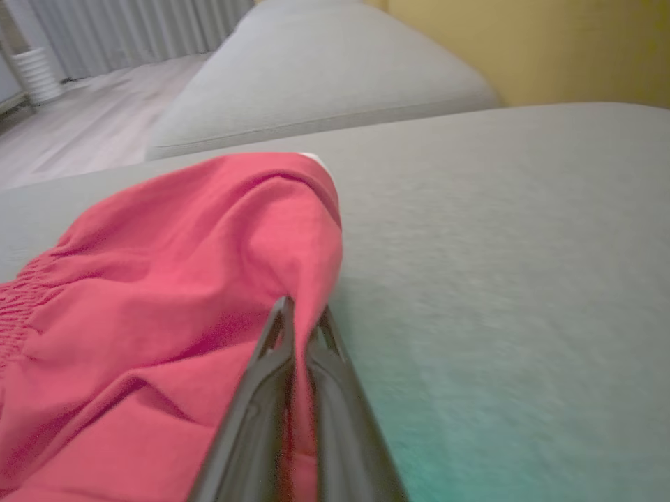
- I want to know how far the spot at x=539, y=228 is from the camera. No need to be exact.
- 19 cm
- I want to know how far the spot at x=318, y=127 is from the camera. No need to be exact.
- 50 cm
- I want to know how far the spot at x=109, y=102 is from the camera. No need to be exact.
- 221 cm
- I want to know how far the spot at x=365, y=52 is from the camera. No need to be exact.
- 64 cm
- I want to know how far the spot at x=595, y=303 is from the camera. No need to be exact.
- 15 cm
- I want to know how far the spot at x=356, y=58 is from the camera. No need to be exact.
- 61 cm
